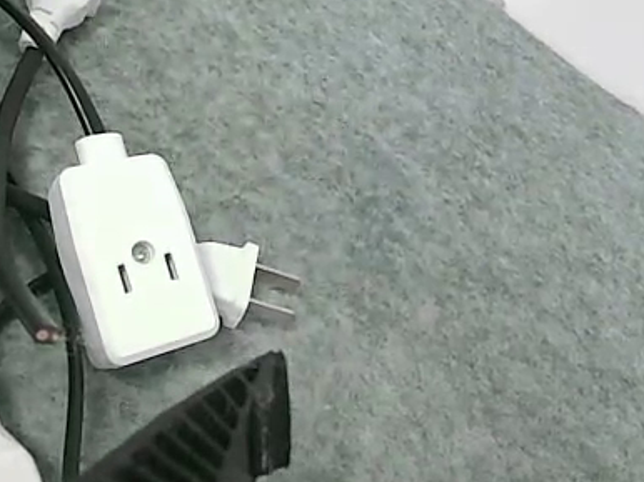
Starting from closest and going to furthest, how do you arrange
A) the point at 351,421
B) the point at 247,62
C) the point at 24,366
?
the point at 24,366 < the point at 351,421 < the point at 247,62

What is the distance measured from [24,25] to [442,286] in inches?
6.45

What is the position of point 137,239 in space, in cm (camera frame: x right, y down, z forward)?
(-5.0, 0.0, 20.6)

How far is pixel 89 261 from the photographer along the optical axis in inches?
7.75

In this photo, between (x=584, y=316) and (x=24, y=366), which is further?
(x=584, y=316)

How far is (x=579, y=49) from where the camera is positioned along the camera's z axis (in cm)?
42.9

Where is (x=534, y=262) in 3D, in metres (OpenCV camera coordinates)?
(0.088, 0.009, 0.308)

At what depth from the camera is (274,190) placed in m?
0.267

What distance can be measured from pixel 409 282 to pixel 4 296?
13.5 centimetres

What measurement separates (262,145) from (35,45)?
82 millimetres

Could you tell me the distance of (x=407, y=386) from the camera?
24.0 cm

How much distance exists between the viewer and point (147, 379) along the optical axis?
19.9cm

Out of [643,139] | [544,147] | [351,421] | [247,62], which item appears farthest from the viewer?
[643,139]

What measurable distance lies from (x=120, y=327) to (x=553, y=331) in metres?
0.170

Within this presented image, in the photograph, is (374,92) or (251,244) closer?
(251,244)

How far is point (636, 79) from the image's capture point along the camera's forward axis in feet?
1.398

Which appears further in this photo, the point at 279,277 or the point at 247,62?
the point at 247,62

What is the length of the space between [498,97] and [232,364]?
0.213 metres

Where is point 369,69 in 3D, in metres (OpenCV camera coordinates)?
(0.021, -0.076, 0.333)

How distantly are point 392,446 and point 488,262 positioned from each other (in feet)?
0.326

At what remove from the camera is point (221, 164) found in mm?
264

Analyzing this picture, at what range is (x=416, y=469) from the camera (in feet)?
0.727

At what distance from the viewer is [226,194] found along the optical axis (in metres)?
0.256
